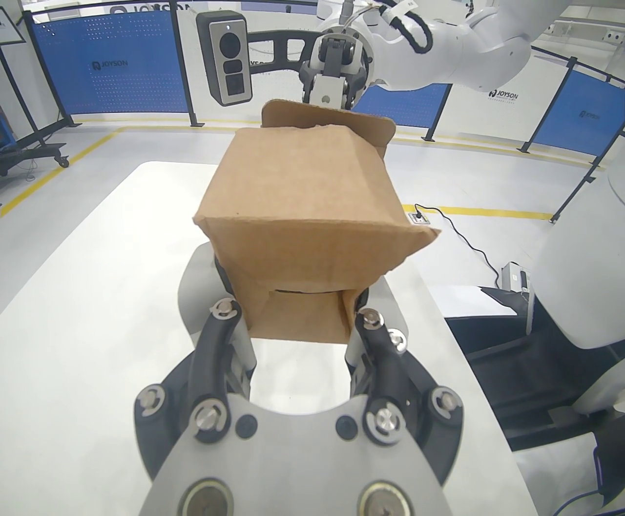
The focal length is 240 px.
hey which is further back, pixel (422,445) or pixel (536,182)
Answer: Pixel (536,182) is more distant.
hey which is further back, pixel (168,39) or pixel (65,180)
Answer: Pixel (168,39) is more distant.
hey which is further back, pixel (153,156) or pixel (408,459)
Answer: Pixel (153,156) is more distant.
